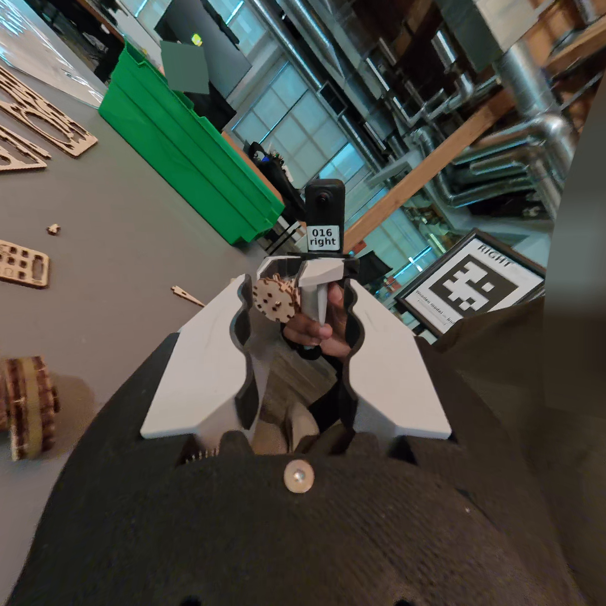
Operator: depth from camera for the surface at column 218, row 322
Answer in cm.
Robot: ~9.7 cm
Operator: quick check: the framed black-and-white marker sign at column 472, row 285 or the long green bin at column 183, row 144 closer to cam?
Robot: the long green bin
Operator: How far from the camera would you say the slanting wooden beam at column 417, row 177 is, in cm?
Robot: ~256.8 cm
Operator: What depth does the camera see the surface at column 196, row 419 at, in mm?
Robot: ~64 mm
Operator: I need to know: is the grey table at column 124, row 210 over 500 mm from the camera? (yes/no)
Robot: no
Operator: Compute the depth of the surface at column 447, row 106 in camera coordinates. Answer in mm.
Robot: ~2596 mm
